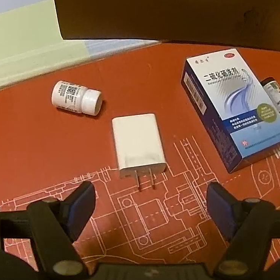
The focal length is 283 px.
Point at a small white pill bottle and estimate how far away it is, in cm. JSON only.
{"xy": [76, 98], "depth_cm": 26.9}
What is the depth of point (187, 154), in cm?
27.6
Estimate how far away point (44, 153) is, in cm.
26.1
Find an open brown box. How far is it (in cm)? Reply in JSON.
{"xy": [189, 7], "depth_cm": 30.0}
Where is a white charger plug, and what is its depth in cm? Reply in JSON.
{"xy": [137, 145], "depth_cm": 24.6}
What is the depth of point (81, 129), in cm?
27.9
